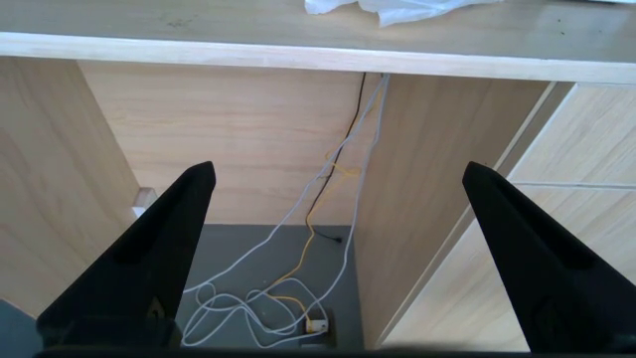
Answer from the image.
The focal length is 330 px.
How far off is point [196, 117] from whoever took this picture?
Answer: 90.7 cm
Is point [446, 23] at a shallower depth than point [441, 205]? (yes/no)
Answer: yes
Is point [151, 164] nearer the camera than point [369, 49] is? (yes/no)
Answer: no
